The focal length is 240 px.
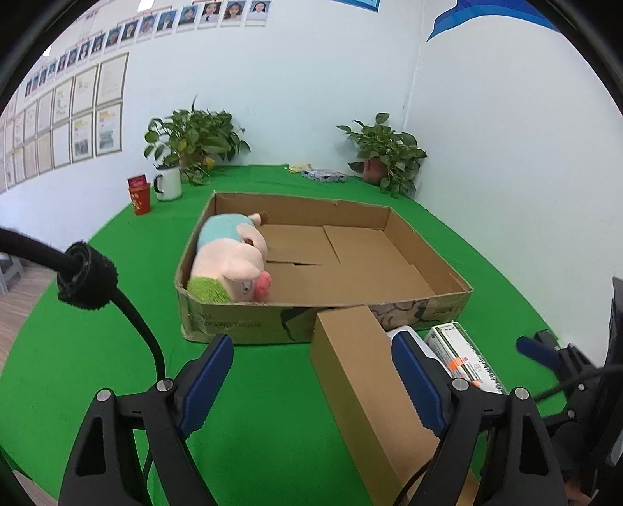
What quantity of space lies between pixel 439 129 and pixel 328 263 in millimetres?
903

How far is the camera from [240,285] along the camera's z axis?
0.258 meters

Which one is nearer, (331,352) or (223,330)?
(331,352)

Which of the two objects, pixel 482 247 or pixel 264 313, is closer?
pixel 264 313

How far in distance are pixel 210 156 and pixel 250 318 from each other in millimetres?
1062

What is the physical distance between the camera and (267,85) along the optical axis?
902mm

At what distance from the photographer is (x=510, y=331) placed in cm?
35.7

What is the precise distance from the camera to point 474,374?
0.752 ft

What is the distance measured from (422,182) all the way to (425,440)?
111.4 centimetres

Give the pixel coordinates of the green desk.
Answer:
(97, 350)

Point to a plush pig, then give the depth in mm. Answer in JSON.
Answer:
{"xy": [233, 264], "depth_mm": 248}

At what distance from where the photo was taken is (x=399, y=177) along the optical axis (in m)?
1.000

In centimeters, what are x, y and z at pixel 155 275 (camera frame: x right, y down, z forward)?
(-26.9, 1.0, 34.7)

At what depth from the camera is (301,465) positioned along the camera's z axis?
0.167m

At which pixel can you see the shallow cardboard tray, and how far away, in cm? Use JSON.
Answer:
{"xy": [424, 249], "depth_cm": 44.8}

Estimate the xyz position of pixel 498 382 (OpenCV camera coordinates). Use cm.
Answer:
(24.6, 14.8, 21.7)

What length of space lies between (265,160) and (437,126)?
2.861 ft

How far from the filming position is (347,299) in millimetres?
369

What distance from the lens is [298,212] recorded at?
544 millimetres

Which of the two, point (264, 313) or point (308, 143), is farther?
point (308, 143)
